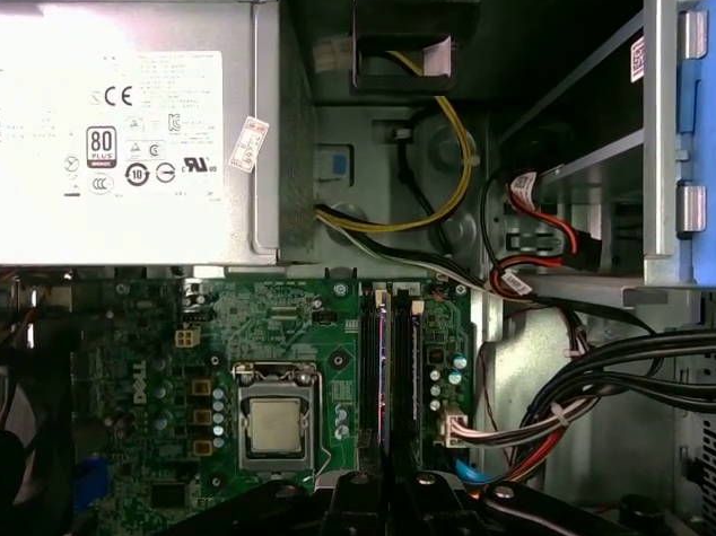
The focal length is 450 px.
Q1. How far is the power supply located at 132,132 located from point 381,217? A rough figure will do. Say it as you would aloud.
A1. Seven inches.

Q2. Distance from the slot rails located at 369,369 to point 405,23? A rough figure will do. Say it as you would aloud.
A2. Seven inches.

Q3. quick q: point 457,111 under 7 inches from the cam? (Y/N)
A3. N.

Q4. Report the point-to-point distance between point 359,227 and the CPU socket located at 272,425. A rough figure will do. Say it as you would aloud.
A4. Five inches.

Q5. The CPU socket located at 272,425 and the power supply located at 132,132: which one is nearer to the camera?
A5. The power supply.

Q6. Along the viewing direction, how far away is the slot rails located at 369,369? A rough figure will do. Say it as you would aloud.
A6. Ten inches.

